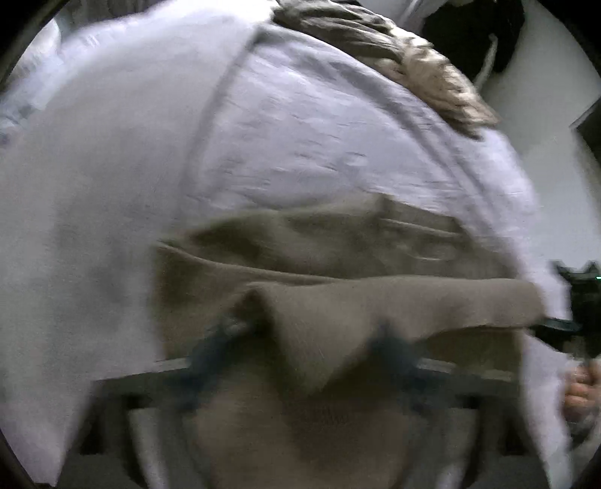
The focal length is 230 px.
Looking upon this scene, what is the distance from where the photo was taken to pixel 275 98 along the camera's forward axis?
0.249 metres

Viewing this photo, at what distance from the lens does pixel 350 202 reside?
216 millimetres

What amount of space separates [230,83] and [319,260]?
0.881ft

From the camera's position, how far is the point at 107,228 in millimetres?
135

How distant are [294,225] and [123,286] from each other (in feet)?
0.491

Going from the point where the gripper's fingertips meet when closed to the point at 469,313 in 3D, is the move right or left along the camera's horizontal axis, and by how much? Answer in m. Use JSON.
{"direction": "right", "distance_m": 0.125}

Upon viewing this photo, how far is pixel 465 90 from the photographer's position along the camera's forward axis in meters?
0.411

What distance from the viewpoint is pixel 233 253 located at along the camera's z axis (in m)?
0.176

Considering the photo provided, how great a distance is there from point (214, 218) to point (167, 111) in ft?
0.459

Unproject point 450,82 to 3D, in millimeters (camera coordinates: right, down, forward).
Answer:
(338, -391, 331)

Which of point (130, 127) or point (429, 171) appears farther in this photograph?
point (429, 171)

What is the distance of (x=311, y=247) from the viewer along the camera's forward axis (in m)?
0.195

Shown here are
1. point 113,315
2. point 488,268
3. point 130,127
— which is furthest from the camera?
point 488,268

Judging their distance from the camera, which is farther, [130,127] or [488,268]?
[488,268]

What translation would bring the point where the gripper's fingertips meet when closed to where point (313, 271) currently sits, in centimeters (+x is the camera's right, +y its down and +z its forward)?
(1.0, -2.2, 5.6)

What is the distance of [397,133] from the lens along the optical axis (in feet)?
0.875

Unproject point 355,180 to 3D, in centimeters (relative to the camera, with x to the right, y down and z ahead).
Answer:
(5.6, -7.6, 22.6)

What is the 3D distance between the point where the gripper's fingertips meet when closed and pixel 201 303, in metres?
0.076

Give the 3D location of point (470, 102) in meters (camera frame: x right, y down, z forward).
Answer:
(0.498, -0.445, 0.429)

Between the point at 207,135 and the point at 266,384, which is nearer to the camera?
the point at 266,384

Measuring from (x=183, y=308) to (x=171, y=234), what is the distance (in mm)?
59

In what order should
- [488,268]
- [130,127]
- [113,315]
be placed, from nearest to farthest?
[113,315] → [130,127] → [488,268]

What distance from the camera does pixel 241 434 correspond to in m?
0.127

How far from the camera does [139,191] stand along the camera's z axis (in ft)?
0.504

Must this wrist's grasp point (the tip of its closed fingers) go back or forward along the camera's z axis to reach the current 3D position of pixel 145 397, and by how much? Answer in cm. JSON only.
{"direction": "back", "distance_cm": 7.5}

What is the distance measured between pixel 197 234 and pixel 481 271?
329 mm

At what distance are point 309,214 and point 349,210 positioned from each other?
3.9 cm
